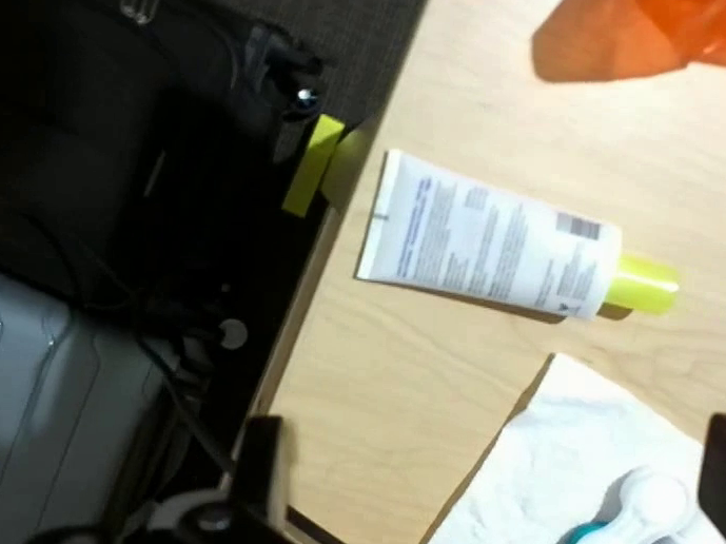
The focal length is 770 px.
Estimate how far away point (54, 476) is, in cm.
92.9
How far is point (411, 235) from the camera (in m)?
0.312
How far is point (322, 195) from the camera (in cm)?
101.8
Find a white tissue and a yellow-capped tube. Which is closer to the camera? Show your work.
White tissue: at (486, 516), depth: about 35.3 cm
Yellow-capped tube: at (507, 236), depth: about 30.5 cm
Depths: 30.5 < 35.3
Answer: yellow-capped tube
